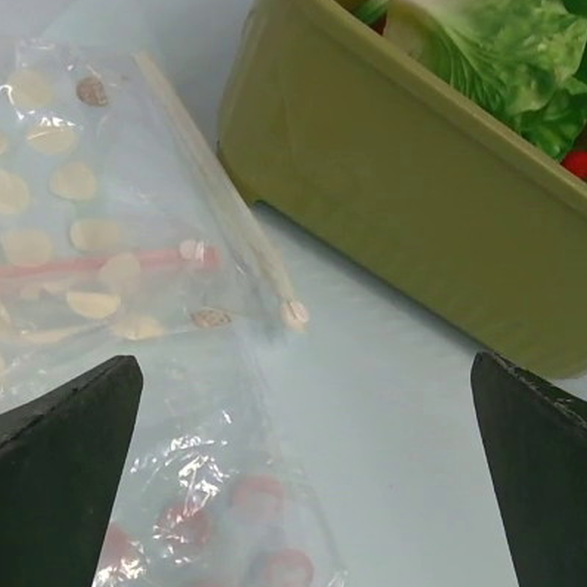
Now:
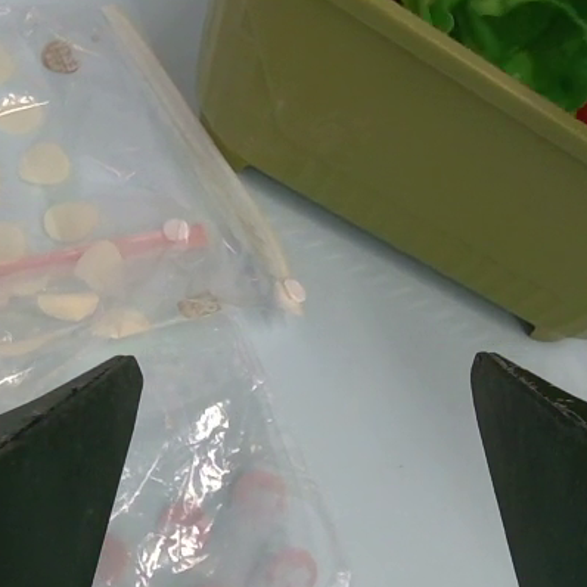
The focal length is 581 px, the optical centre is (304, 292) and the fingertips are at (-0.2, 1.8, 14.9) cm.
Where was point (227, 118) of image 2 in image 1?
[245, 156]
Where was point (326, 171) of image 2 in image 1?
[333, 208]
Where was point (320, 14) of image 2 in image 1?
[343, 63]
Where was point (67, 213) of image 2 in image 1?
[92, 226]
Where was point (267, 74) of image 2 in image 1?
[288, 116]
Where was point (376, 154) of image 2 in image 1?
[381, 193]
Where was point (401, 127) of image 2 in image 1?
[406, 169]
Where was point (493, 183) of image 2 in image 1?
[484, 223]
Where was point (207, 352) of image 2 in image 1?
[214, 361]
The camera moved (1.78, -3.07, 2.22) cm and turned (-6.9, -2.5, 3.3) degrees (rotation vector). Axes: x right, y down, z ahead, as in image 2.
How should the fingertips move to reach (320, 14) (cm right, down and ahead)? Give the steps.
In image 1: (343, 63)
Lens distortion: small
Corrected for the turn = (343, 63) rotated by (6.9, 2.5, -3.3) degrees = (355, -26)
Disparity in y = -26 − 14 = -40 px
Pixels from centre = -26 − 292 = -318 px
Depth = (focal length × move down − pixels from centre × move ahead) / disparity = (581 × (-3.07) − (-318) × 2.22) / (-40) = (-1783.67 − (-705.96)) / (-40) = -1077.71 / (-40) = 26.9 cm
Right of the camera = (x − centre x) × depth / focal length = (320 − 304) × 26.9 / 581 = 0.7 cm
Down from the camera = (y − centre y) × depth / focal length = (14 − 292) × 26.9 / 581 = -12.9 cm
From the fingertips = (right, down, depth) − fingertips = (0.7, -12.9, 26.9) − (-0.2, 1.8, 14.9) = (0.9, -14.7, 12.0) cm
Between the fingers? no
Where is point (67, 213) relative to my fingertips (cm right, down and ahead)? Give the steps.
In image 1: (92, 226)
Lens distortion: small
Corrected for the turn = (92, 226) rotated by (6.9, 2.5, -3.3) degrees = (111, 167)
Disparity in y = 167 − 213 = -46 px
Pixels from centre = 167 − 292 = -125 px
Depth = (focal length × move down − pixels from centre × move ahead) / disparity = (581 × (-3.07) − (-125) × 2.22) / (-46) = (-1783.67 − (-277.5)) / (-46) = -1506.17 / (-46) = 32.7 cm
Right of the camera = (x − centre x) × depth / focal length = (67 − 304) × 32.7 / 581 = -13.3 cm
Down from the camera = (y − centre y) × depth / focal length = (213 − 292) × 32.7 / 581 = -4.4 cm
From the fingertips = (right, down, depth) − fingertips = (-13.3, -4.4, 32.7) − (-0.2, 1.8, 14.9) = (-13.1, -6.2, 17.8) cm
Between the fingers? no
